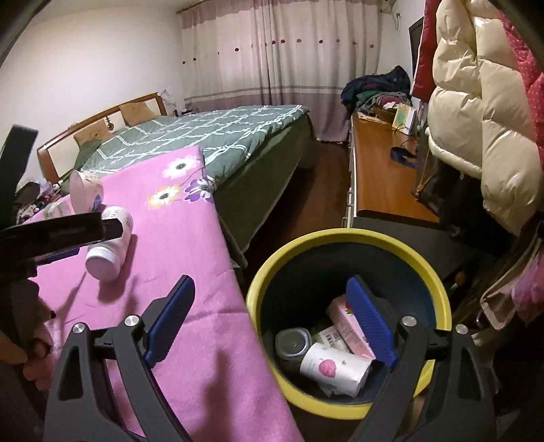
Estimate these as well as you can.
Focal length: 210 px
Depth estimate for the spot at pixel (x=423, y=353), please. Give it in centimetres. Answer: The depth is 4.7 cm.
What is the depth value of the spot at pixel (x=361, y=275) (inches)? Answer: It's 11.1 in away.
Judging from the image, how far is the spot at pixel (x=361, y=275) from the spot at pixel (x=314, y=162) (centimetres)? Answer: It's about 212.8 cm.
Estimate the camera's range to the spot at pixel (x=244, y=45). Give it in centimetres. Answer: I'd estimate 212.0 cm.
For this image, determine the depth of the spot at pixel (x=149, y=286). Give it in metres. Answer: Roughly 0.165 m.
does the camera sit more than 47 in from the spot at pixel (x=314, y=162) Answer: Yes.
